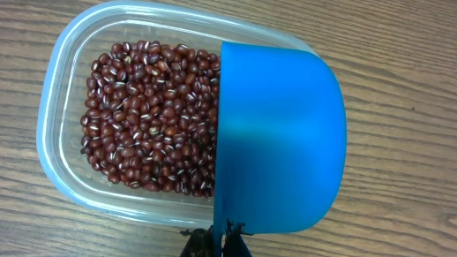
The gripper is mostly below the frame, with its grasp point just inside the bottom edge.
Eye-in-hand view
- Tell me the gap between the fingertips and the small blue scoop at (281, 116). Use m. Leave out the unit.
= 0.047
- To center the bowl at (118, 21) on the gripper's axis, what sideways and vertical motion is required, in m?
= left: 0.058 / up: 0.065
- What is the projected distance from the fingertips to the bowl at (118, 21) along the approach direction, in m? Leave out the unit.
= 0.097
